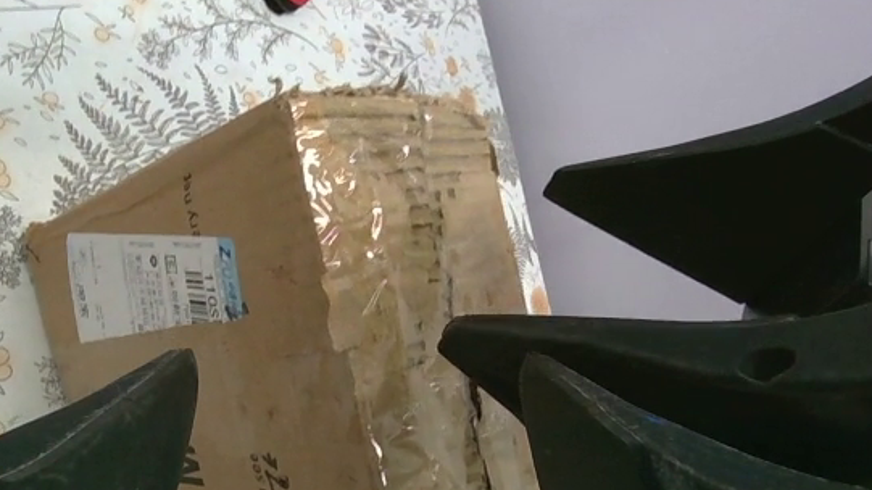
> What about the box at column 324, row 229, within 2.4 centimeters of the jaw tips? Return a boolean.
False
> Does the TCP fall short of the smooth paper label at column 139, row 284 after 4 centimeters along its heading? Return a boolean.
True
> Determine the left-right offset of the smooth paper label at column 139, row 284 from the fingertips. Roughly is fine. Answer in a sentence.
The horizontal offset in the image from the tool tip to the smooth paper label at column 139, row 284 is 9 centimeters left.
